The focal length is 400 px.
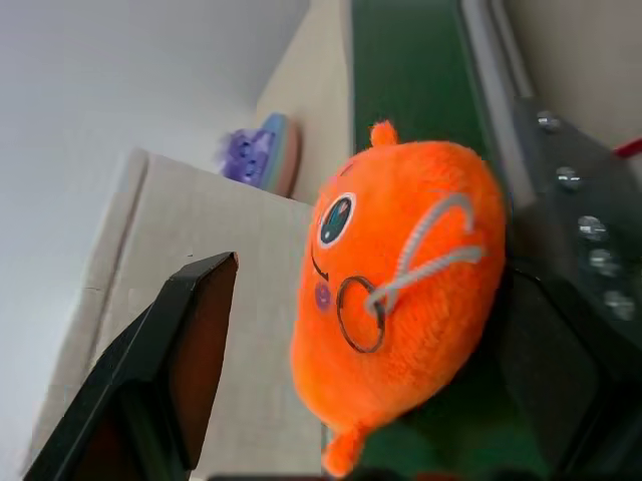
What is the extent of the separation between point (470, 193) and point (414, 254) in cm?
1.7

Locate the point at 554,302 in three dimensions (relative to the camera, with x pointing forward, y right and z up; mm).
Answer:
(73, 43, -11)

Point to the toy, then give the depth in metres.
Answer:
(400,292), 0.084 metres

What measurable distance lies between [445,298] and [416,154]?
0.036 metres

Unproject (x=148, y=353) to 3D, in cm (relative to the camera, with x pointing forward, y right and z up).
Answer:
(6.4, -2.8, -1.8)

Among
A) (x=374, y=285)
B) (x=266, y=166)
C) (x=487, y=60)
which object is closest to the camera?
(x=374, y=285)

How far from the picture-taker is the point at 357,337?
0.096 m

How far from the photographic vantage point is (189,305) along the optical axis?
73 millimetres

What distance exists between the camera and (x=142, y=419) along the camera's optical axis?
0.063 metres

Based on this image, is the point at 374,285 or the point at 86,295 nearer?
the point at 374,285

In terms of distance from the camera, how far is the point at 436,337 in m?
0.080

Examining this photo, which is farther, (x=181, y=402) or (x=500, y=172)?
(x=500, y=172)

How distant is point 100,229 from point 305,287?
8.52 inches

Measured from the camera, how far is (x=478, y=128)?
0.429 feet

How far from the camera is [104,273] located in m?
0.263

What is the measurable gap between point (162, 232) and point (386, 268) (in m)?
0.244

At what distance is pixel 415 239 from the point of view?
84 mm

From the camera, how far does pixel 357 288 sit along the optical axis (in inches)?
3.76
